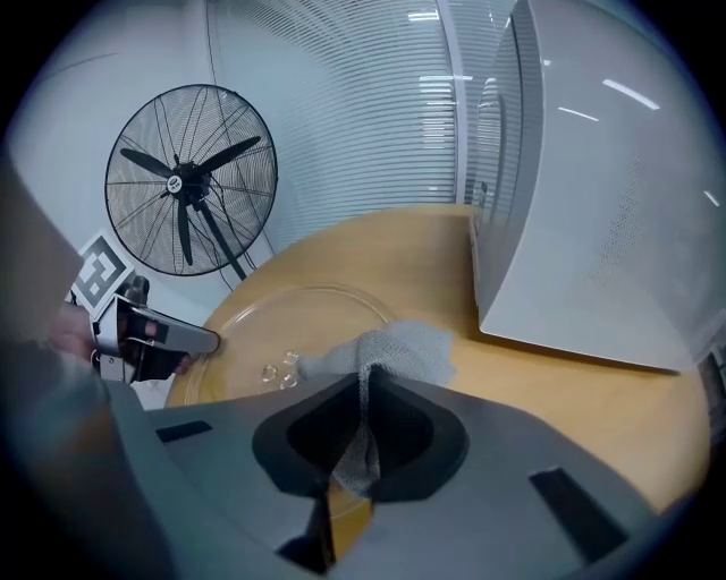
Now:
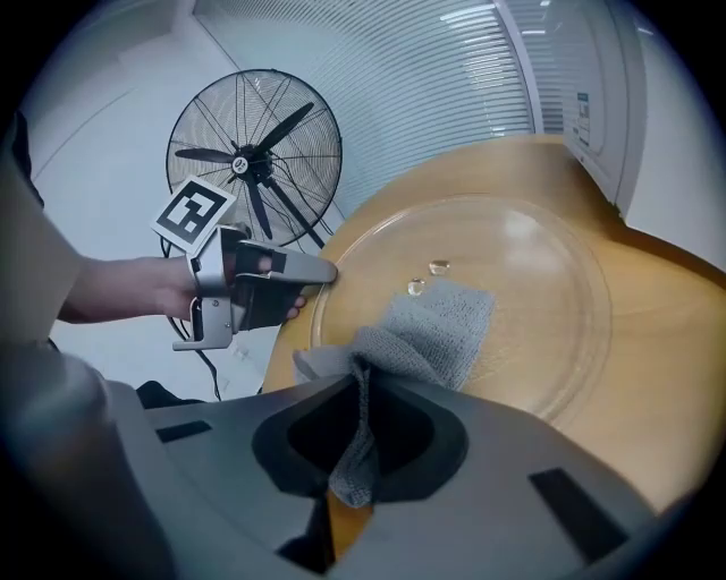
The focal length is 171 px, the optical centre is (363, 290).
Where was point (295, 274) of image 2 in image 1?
[174, 345]
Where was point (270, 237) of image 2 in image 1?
[189, 261]
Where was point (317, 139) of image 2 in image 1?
[255, 173]
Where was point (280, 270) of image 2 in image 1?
[162, 339]
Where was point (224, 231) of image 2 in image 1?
[119, 301]
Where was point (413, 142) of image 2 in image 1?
[346, 194]
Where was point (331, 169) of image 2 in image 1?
[262, 206]
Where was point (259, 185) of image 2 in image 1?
[189, 206]
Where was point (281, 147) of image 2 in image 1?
[220, 173]
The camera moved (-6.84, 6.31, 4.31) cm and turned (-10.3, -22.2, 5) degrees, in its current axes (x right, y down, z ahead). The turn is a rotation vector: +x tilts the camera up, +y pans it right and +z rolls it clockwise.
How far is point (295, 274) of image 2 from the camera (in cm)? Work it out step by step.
In image 1: (174, 345)
Lens distortion: too large to triangulate
Depth ≈ 16.0 cm
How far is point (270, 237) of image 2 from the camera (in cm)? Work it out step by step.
In image 1: (189, 261)
Lens distortion: too large to triangulate
Depth ≈ 71.5 cm
